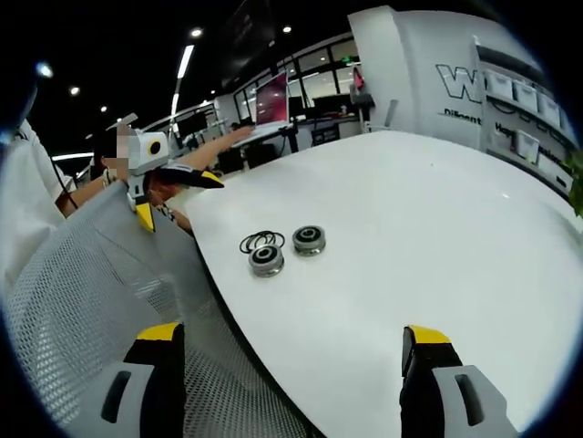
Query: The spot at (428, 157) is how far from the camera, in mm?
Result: 441 millimetres.
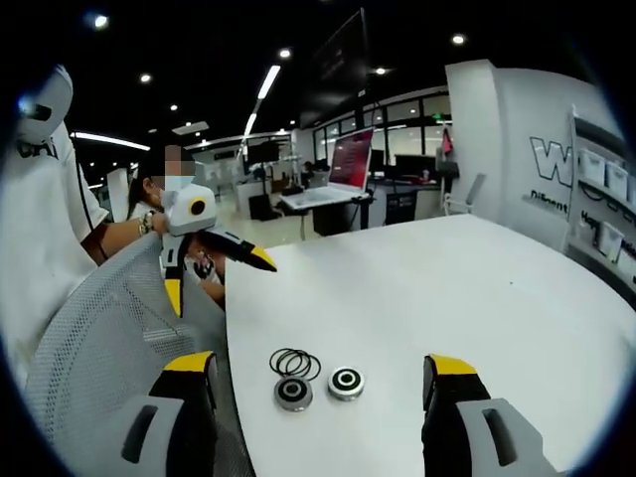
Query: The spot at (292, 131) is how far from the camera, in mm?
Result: 4151 millimetres.
